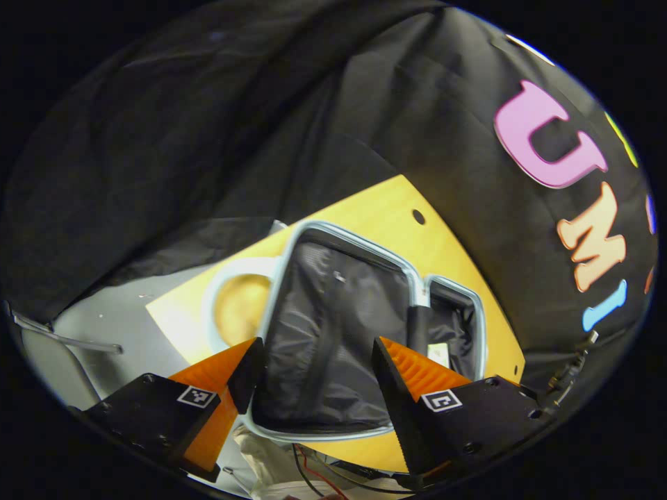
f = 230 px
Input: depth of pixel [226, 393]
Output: The depth is 70 mm.
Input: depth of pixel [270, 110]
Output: The depth is 505 mm.
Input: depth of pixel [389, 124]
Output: The depth is 582 mm.
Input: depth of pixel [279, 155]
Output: The depth is 719 mm.
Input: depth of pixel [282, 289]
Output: The depth is 237 mm.
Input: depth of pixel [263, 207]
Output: The depth is 953 mm.
